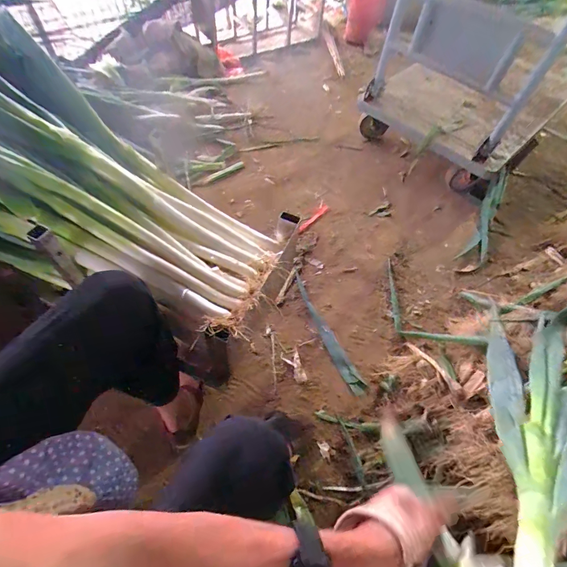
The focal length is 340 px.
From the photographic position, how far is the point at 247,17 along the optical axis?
1.735 meters

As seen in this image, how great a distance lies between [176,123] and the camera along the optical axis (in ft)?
4.378

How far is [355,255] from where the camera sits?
1047 millimetres

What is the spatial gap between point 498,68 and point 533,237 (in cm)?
50.7

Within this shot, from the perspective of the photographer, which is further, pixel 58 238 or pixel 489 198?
pixel 489 198

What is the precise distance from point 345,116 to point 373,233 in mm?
611

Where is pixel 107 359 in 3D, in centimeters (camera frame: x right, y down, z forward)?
(-35.0, 15.2, 68.0)

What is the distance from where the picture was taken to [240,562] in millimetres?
265

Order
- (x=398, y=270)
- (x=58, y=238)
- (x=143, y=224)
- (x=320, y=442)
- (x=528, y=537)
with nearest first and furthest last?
(x=528, y=537) < (x=58, y=238) < (x=143, y=224) < (x=320, y=442) < (x=398, y=270)

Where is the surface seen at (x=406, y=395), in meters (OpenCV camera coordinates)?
(0.282, 0.257, 0.782)

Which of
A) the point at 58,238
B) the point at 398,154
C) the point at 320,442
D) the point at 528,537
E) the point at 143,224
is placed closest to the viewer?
the point at 528,537

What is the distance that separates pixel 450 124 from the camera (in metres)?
1.103

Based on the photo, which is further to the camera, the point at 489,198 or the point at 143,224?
the point at 489,198

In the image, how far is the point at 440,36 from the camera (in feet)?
3.117

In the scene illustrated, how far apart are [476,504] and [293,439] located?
36.8cm

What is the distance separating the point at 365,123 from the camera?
126.0 centimetres

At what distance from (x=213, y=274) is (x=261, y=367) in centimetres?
32.7

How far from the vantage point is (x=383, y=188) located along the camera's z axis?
1.197 meters

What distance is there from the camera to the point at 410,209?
115.2 cm

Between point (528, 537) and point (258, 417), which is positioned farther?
point (258, 417)

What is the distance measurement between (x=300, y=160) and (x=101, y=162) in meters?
0.804

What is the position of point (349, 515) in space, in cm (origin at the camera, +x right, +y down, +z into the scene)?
(6.8, 23.9, 35.1)

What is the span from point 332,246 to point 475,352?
0.485 metres
